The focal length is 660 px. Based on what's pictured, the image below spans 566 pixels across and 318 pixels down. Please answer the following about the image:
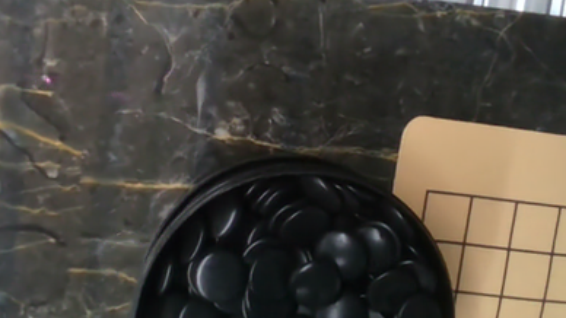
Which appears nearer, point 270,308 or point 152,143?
point 270,308

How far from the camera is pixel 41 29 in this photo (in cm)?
28.4

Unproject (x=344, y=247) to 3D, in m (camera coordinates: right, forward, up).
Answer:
(0.025, 0.265, -0.036)

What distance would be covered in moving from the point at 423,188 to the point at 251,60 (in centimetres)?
10.2

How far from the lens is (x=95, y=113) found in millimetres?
290

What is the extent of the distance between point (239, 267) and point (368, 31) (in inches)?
4.83

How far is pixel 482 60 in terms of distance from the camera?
310 millimetres

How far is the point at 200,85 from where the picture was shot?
0.29 m

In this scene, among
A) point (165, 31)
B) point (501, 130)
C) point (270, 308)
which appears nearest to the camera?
point (270, 308)

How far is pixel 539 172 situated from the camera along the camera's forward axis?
0.32m

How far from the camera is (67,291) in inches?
11.75

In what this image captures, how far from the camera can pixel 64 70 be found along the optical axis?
0.29m

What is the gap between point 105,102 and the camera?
0.952 ft

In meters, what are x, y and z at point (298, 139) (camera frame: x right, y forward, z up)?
(0.007, 0.303, 0.009)

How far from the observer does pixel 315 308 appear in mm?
269

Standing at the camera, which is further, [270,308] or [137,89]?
[137,89]

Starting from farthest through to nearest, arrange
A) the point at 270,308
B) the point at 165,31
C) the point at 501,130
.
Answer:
the point at 501,130
the point at 165,31
the point at 270,308

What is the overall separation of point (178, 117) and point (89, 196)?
53mm

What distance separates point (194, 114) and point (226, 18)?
0.147 ft

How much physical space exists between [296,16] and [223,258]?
0.372ft

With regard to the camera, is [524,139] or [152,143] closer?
[152,143]

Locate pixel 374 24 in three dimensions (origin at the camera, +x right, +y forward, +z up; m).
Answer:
(0.042, 0.302, 0.062)

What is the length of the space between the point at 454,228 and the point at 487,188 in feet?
0.08
